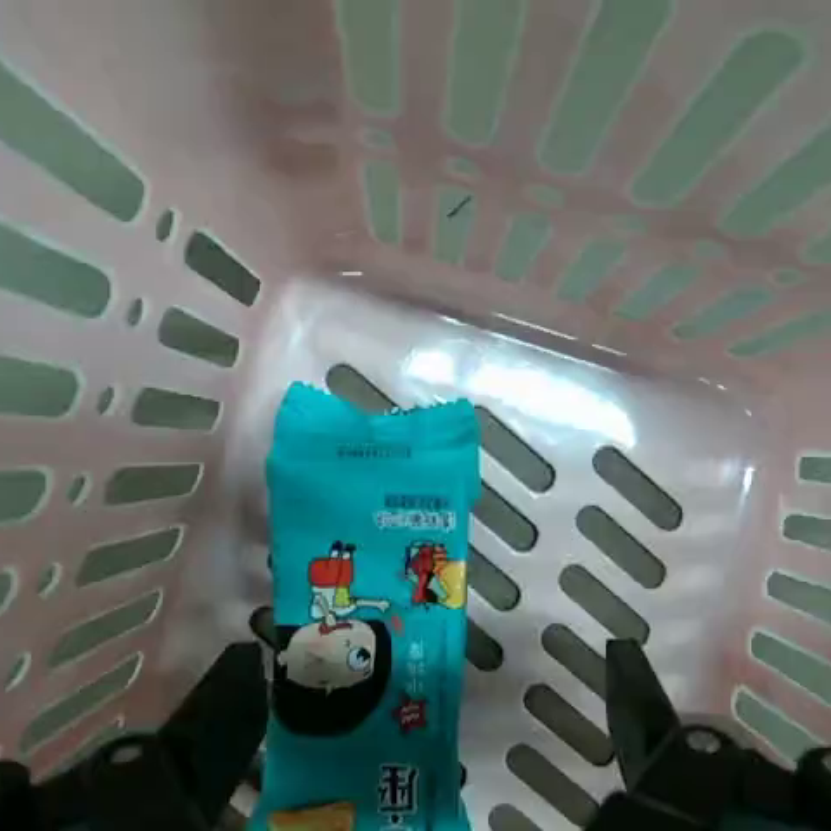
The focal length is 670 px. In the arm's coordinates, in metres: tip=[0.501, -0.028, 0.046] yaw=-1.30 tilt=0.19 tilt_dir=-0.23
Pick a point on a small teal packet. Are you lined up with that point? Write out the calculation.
Small teal packet: pixel (369, 605)
Going straight down, the gripper lands at: (439, 644)
Gap right in the image ≈ -0.017 m
Gap up in the image ≈ 0.011 m
Image right, in the arm's axes = (cos(yaw), sin(yaw)) = (cos(-1.30), sin(-1.30)) = (0.267, -0.964)
Image up, in the arm's axes = (-sin(yaw), cos(yaw)) = (0.964, 0.267)
Move = gap right × image right + gap up × image up = -0.017 × (0.267, -0.964) + 0.011 × (0.964, 0.267) = (0.006, 0.019) m
New position = tip + move = (0.501, -0.028) + (0.006, 0.019) = (0.507, -0.009) m
Distance to move = √(0.006² + 0.019²) = 0.01992 m
Lined up (within 0.02 m)? 0.01992 < 0.02, so yes
